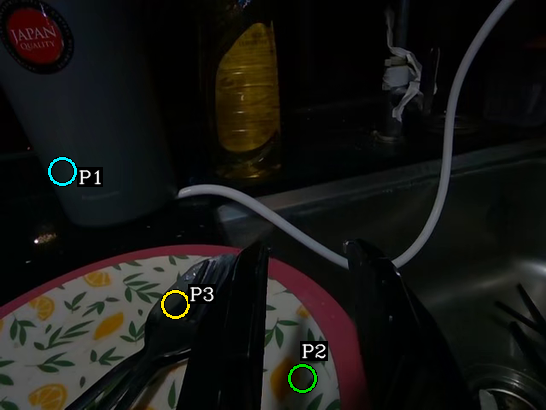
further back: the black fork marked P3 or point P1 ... Point P1.
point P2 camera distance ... 15.9 cm.
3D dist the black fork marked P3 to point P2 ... 8.3 cm.
